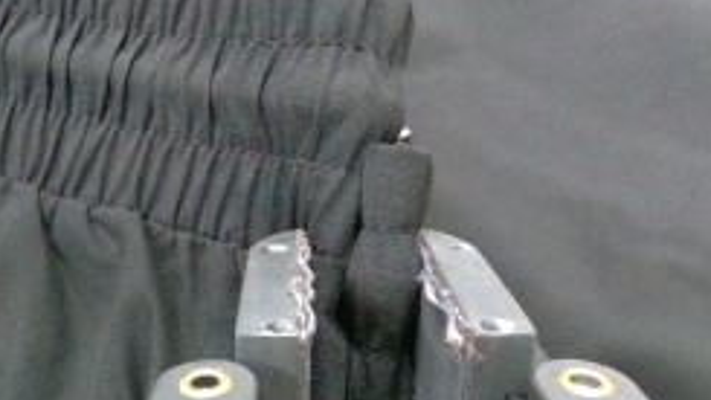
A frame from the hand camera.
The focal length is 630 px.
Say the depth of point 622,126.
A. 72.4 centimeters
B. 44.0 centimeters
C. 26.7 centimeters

C.

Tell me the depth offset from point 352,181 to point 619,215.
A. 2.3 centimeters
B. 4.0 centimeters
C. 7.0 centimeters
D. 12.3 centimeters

D.

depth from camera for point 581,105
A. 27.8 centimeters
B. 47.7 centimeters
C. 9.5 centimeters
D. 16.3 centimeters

A.

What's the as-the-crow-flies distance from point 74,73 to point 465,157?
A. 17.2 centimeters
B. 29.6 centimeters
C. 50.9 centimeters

A.

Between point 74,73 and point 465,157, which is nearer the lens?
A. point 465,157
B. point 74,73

B.

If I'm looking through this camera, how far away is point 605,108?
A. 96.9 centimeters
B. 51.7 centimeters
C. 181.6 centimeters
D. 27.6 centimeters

D.

